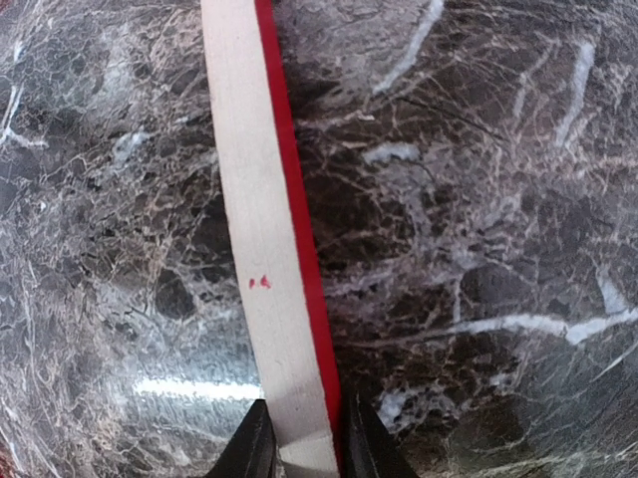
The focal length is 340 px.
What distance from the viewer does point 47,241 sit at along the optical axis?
11.7cm

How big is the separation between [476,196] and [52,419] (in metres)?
0.216

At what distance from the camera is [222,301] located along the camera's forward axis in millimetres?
101

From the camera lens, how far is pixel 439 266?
8.9cm

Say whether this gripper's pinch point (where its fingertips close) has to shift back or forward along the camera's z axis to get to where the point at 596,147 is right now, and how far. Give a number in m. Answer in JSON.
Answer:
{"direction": "back", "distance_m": 0.017}

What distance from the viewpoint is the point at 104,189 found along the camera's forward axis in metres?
0.108

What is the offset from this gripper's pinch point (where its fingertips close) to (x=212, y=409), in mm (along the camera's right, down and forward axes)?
(-34, 7, 12)

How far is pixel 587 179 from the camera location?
78 mm

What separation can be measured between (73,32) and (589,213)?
8.36 inches

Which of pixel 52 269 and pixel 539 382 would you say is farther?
pixel 52 269

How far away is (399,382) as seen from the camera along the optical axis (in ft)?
0.304

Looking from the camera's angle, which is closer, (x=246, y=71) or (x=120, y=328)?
(x=246, y=71)

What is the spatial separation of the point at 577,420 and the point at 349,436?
82 mm

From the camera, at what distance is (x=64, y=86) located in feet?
0.365

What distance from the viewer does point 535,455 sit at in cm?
8.4

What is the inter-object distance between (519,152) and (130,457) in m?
0.189

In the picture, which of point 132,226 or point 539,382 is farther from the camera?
point 132,226

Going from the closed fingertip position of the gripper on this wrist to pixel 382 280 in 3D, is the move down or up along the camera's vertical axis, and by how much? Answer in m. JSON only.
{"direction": "up", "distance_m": 0.041}

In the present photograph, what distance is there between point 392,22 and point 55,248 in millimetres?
151

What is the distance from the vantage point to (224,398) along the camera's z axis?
0.342 feet

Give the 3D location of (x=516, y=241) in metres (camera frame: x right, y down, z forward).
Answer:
(0.058, 0.000, 0.084)

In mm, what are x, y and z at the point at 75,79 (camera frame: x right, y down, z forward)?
(-99, -68, 110)

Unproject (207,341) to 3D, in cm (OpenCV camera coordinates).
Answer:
(-3.3, 3.3, 10.4)

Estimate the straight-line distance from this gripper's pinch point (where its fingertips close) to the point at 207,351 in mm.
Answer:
39

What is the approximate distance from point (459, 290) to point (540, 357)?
0.037m
